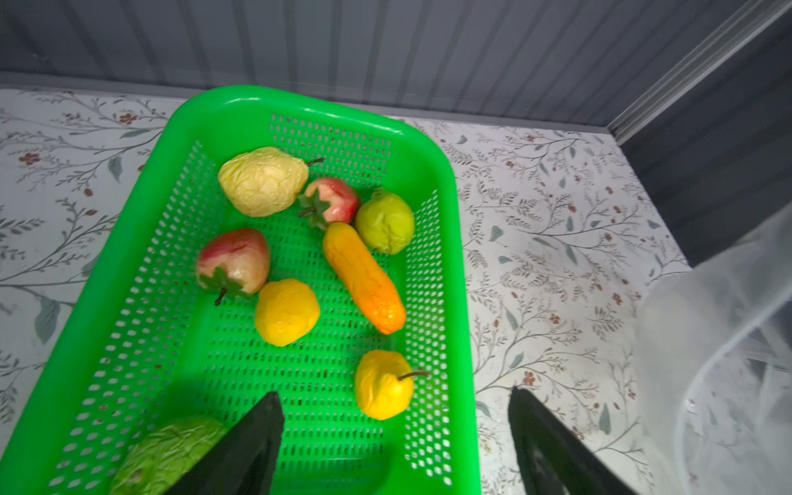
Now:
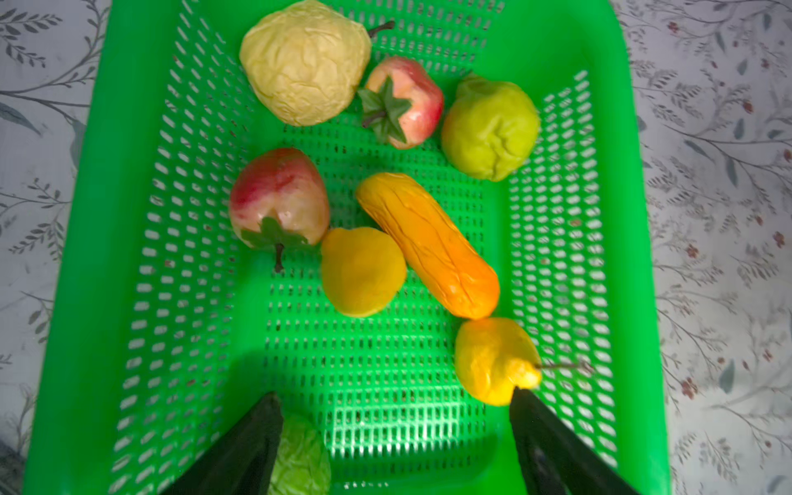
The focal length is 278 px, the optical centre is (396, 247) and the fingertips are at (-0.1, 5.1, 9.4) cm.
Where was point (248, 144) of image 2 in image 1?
[219, 224]
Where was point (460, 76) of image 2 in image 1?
[373, 189]
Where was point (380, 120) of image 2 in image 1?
[312, 213]
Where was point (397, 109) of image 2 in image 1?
[321, 207]
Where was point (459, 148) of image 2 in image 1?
[362, 231]
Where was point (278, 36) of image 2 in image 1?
[241, 166]
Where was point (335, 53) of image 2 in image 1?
[277, 175]
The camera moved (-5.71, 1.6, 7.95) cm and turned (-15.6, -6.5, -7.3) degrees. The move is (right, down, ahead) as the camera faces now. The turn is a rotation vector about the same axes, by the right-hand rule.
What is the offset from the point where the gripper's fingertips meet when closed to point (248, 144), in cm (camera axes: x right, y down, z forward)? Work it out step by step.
Same point in image 1: (219, 224)
Lens distortion: small, but non-square pixels can throw off triangulation
Depth ~ 19.6 cm
Right of the camera ~ -10.4 cm
Down from the camera ~ -6.8 cm
Offset = (right, down, depth) - fingertips = (-10.4, -6.8, 19.6) - (-0.1, 5.1, 9.4) = (-10.3, -11.9, 10.2) cm
Between the fingers? no
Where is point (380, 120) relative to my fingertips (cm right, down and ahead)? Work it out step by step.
Same point in image 1: (312, 213)
Lens distortion: small, but non-square pixels can throw off triangulation
Depth ~ 19.8 cm
Right of the camera ~ -1.1 cm
Down from the camera ~ -8.5 cm
Offset = (right, down, depth) - fingertips = (-1.1, -8.5, 19.8) - (-0.1, 5.1, 9.4) = (-1.0, -13.6, 10.4) cm
Between the fingers? no
